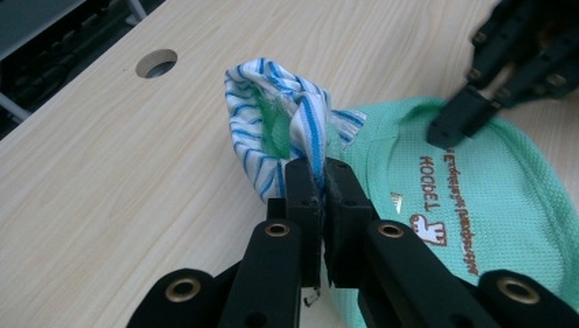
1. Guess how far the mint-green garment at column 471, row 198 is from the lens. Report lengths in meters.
0.205 m
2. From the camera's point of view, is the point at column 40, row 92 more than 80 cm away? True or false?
true
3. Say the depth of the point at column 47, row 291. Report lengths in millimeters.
213 mm
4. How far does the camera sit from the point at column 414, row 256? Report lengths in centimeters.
6.2 cm
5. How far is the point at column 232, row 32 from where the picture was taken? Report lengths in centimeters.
34.8 cm
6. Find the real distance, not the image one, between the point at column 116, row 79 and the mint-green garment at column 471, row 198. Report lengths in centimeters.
36.6 cm
